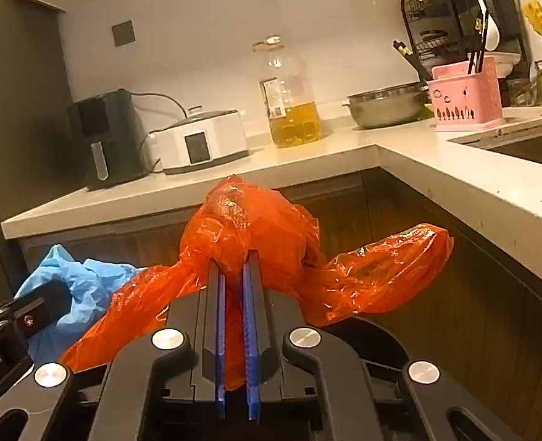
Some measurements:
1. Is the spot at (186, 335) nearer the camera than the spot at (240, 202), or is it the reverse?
The spot at (186, 335).
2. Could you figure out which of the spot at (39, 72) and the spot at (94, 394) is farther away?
The spot at (39, 72).
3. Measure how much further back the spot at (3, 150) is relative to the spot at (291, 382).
Approximately 32.1 in.
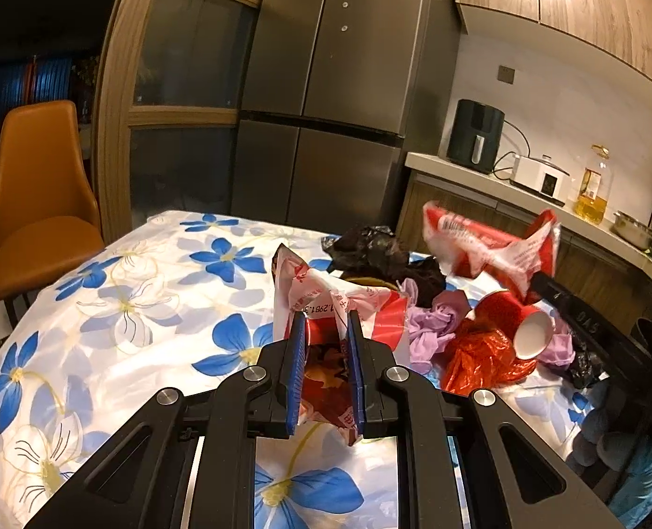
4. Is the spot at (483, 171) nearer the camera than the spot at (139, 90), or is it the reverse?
The spot at (139, 90).
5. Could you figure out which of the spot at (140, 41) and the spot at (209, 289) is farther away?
The spot at (140, 41).
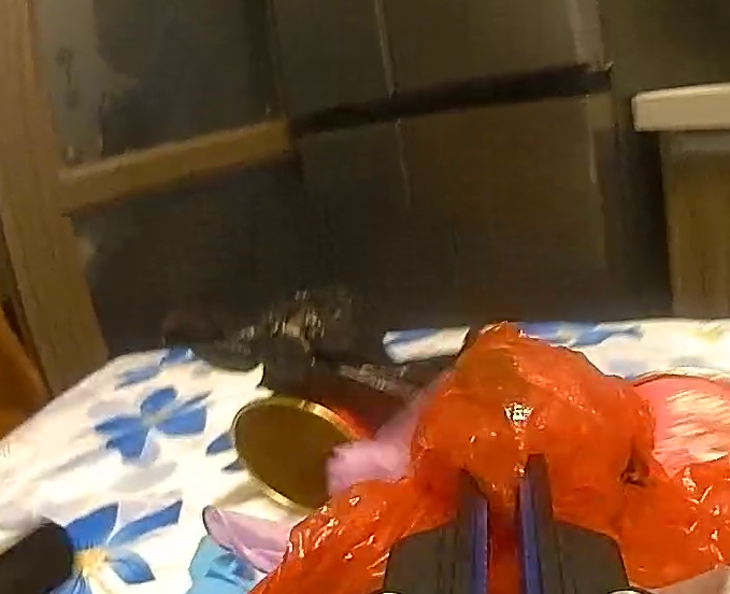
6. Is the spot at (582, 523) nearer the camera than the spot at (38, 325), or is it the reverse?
The spot at (582, 523).
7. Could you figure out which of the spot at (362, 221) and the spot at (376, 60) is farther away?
The spot at (362, 221).
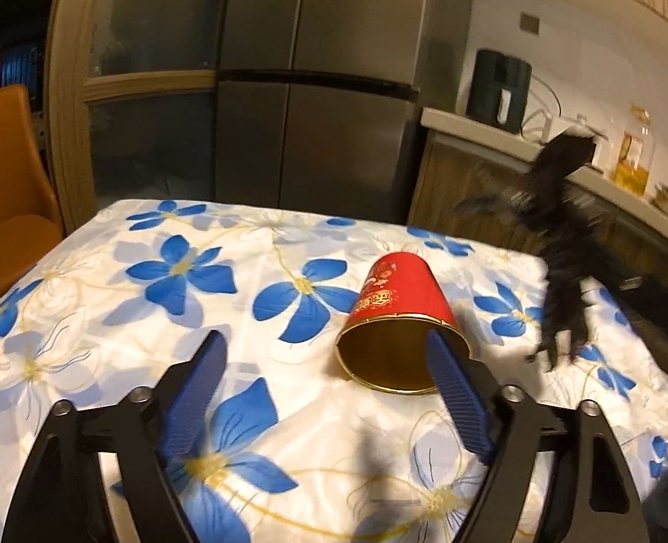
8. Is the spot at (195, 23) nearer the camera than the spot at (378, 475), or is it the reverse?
The spot at (378, 475).
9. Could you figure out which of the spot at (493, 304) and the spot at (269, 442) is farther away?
The spot at (493, 304).
